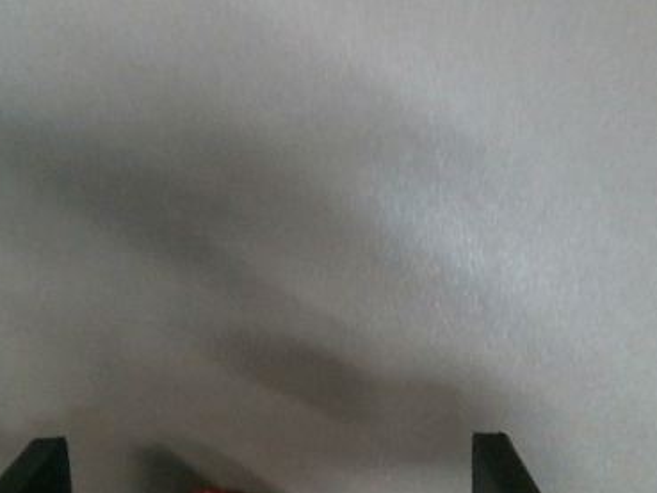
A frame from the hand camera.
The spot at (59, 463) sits 14.7 cm from the camera.
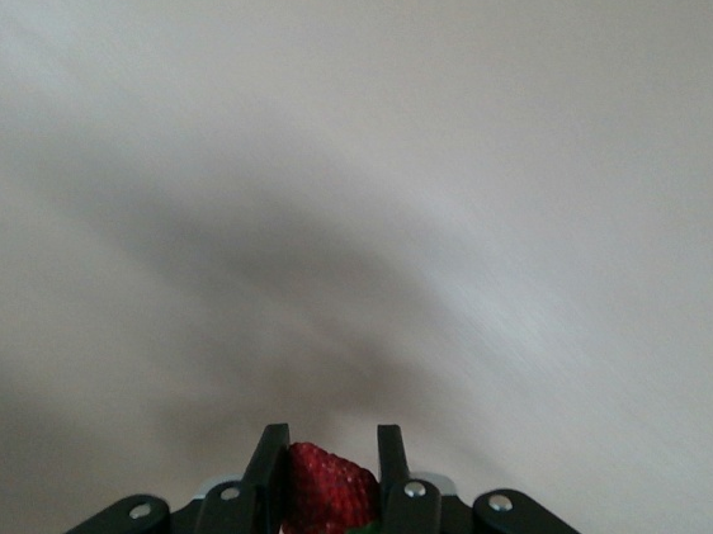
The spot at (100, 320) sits 21.4 cm from the camera.
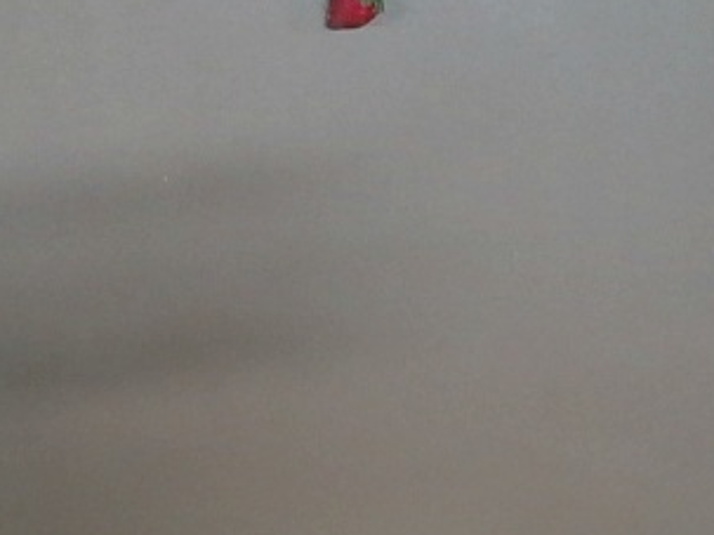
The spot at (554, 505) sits 69.5 cm from the camera.
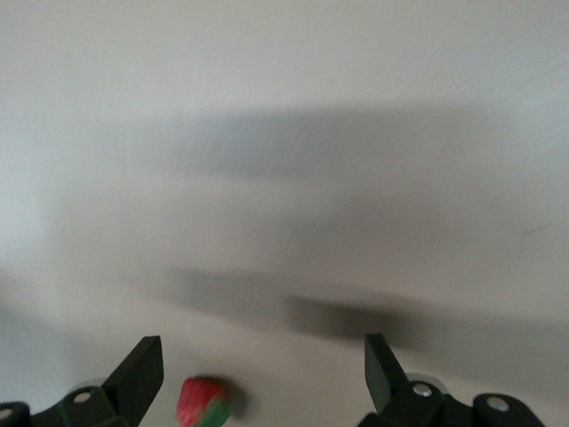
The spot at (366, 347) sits 14.2 cm from the camera.
